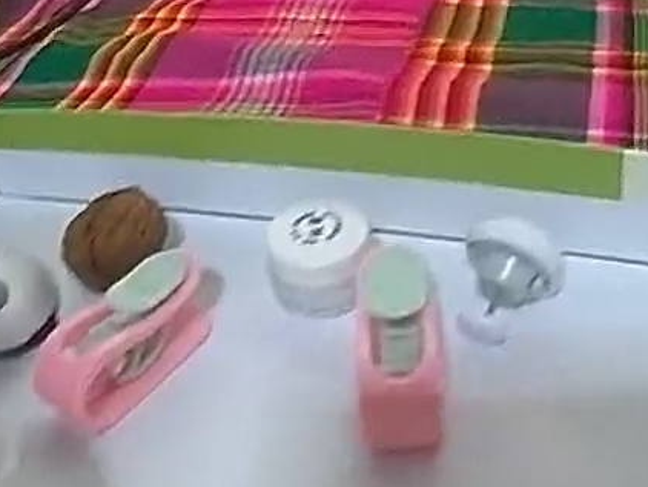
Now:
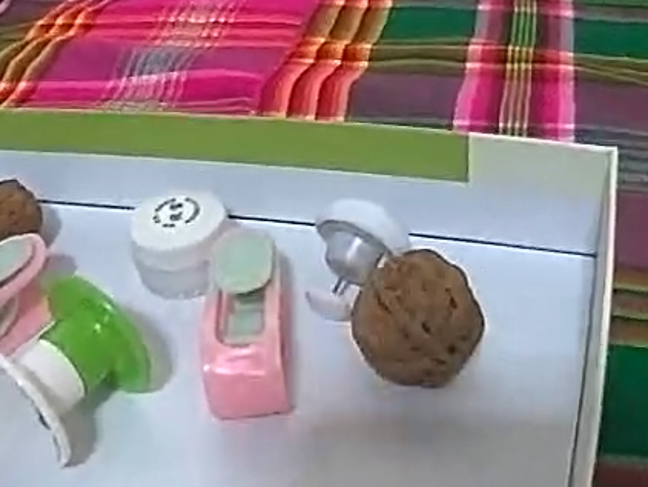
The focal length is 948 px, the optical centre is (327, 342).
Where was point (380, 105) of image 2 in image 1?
[508, 112]
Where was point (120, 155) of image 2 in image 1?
[243, 162]
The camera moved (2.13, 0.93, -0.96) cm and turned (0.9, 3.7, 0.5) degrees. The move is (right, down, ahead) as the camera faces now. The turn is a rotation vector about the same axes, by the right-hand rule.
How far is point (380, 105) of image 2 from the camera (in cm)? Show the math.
Match in image 1: (508, 112)
Lens distortion: too large to triangulate
Depth by eye: about 30.9 cm
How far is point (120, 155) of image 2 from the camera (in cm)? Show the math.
Match in image 1: (243, 162)
Lens distortion: too large to triangulate
Depth by eye: about 26.6 cm
